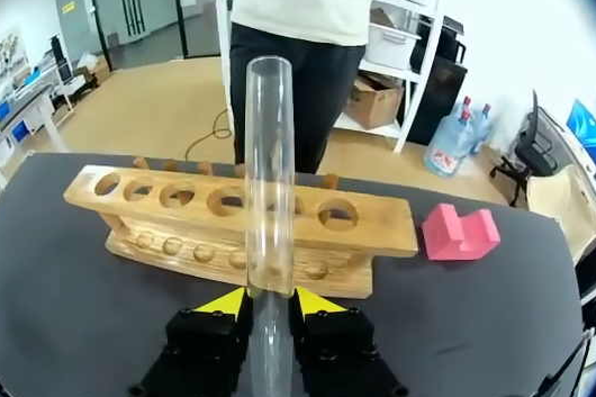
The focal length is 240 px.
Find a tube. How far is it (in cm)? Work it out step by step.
Pixel: (269, 104)
Edges: (246, 245), (292, 245)
Span in pixels = 292 − 246 = 46 px
Actual span ≈ 2.0 cm
Distance from the camera = focal length × actual span ÷ span in pixels = 240 × 2.0 ÷ 46 = 10.4 cm
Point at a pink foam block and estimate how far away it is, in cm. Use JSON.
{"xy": [454, 238], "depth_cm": 16.4}
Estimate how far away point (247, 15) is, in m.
0.441
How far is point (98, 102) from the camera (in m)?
2.010
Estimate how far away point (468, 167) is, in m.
1.380
